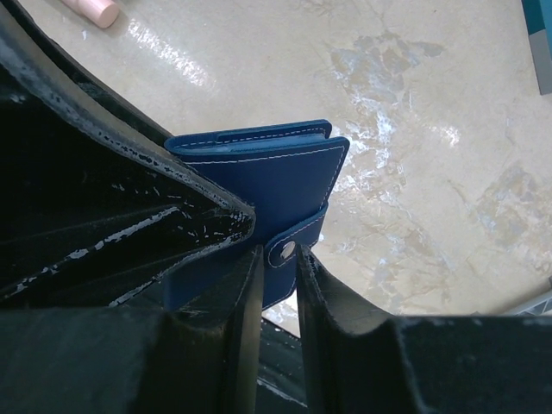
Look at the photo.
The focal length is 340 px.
how far is pixel [476, 114] from pixel [131, 206] in real life
A rough figure will do.
0.38 m

Is pixel [131, 206] located more distant from the camera compared to pixel [483, 159]? (Y/N)
N

Depth estimate for pixel [157, 199], please. A rough figure will do.
0.09 m

Please report how much more distance separates the camera from pixel [319, 146] than from pixel [216, 293]. A rough figure will do.
0.04 m

Quick one: depth of pixel [28, 294]? A rough figure will do.
0.08 m

Pixel [476, 114] — depth? A rough figure will do.
0.36 m

